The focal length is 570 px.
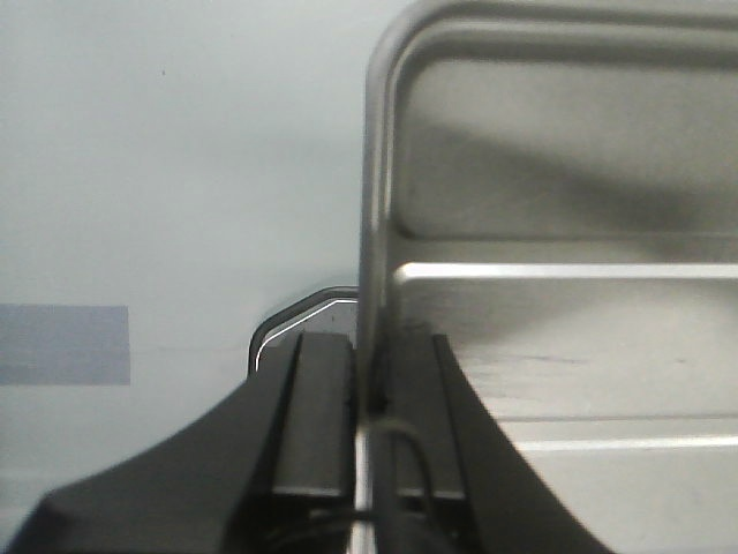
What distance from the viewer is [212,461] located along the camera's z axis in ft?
0.225

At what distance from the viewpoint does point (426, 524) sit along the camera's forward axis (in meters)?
0.069

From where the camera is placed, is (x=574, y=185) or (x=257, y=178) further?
(x=257, y=178)

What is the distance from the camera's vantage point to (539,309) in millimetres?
140

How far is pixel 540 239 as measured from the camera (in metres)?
0.138

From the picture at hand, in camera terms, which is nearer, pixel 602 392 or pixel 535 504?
pixel 535 504

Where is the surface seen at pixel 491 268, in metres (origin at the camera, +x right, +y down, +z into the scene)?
(0.033, 0.004, 0.138)

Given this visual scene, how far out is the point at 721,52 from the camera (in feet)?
0.404

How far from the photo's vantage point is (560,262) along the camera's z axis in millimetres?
141

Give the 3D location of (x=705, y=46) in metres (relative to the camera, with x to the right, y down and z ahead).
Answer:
(0.074, -0.043, 0.122)

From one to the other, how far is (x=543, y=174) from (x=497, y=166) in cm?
1.1

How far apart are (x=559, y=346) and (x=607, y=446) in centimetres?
4.5

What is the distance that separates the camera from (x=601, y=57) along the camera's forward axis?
4.76 inches

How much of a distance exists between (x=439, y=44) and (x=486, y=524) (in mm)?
87

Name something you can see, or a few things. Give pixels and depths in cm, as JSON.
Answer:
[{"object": "tray", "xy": [552, 347], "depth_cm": 14.6}]

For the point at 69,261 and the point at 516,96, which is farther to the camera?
the point at 69,261

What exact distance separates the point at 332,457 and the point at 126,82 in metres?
0.909

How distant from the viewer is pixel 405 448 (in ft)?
0.253
